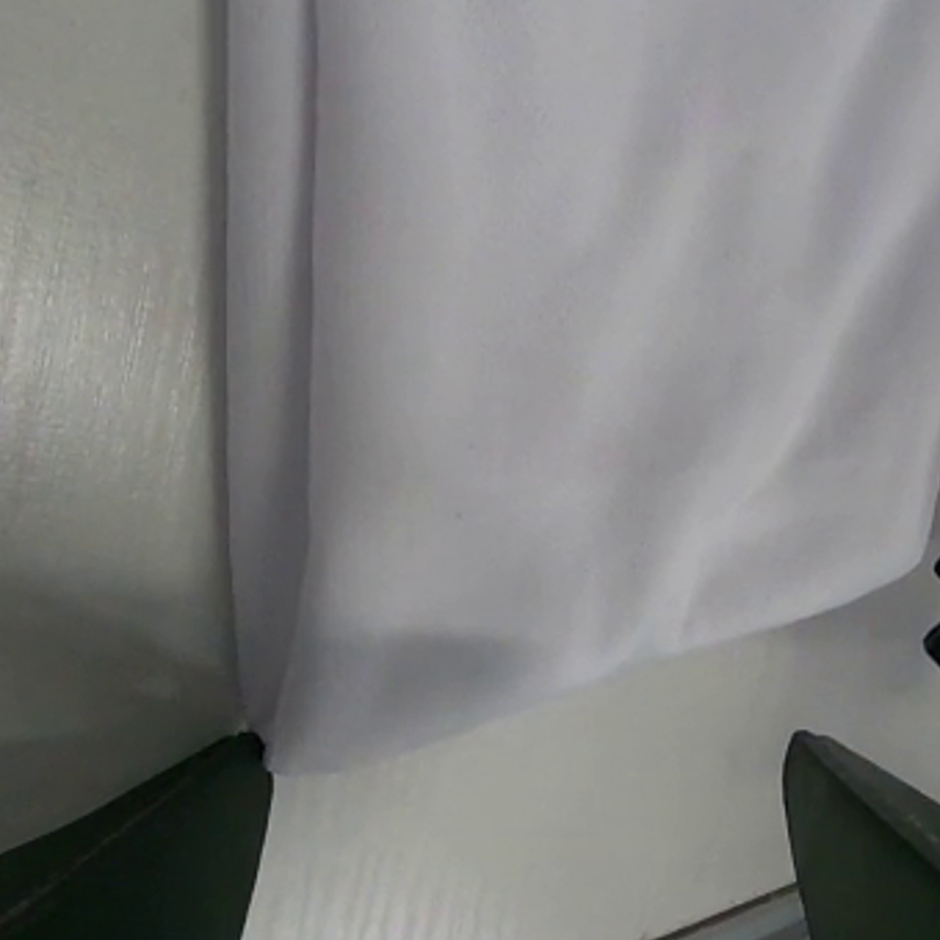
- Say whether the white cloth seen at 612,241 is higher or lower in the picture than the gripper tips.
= higher
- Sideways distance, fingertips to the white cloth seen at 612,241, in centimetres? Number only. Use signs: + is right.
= 2.0
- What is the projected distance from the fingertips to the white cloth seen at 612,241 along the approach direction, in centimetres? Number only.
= 7.2
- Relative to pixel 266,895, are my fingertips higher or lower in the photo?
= higher
